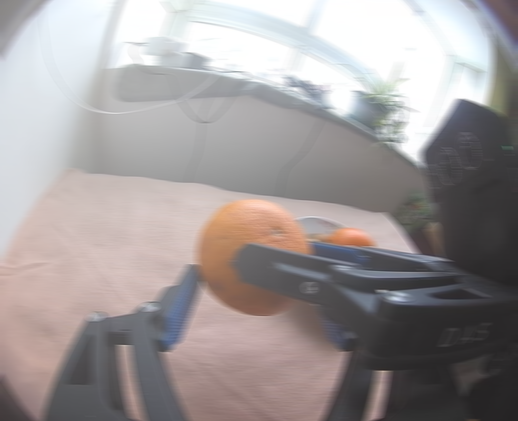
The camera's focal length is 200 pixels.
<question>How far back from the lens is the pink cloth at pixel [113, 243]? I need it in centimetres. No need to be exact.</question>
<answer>About 20 centimeters.</answer>
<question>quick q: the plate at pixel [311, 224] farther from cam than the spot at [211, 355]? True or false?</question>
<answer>true</answer>
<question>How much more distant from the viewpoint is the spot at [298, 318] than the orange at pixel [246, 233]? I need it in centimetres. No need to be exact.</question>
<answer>I'd say 10 centimeters.</answer>
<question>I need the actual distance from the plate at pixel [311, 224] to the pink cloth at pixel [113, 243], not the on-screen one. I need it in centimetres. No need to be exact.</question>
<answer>It's about 28 centimeters.</answer>
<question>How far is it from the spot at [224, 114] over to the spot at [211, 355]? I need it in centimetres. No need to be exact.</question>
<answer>approx 42 centimeters</answer>
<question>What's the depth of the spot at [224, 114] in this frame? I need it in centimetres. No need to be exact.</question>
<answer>The camera is 39 centimeters from the spot at [224, 114].</answer>
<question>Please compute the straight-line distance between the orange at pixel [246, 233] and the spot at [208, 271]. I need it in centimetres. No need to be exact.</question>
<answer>Around 3 centimeters, point to point.</answer>
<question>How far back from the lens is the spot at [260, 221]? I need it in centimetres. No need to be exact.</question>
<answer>Roughly 11 centimeters from the viewpoint.</answer>
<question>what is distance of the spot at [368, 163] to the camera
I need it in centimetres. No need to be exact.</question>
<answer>56 centimeters or so.</answer>
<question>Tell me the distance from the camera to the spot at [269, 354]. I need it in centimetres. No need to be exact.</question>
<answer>The camera is 16 centimeters from the spot at [269, 354].</answer>
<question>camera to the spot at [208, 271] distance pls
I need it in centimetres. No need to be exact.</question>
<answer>Maybe 10 centimeters.</answer>
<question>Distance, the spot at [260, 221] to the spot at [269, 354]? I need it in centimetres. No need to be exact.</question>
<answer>The distance is about 14 centimeters.</answer>
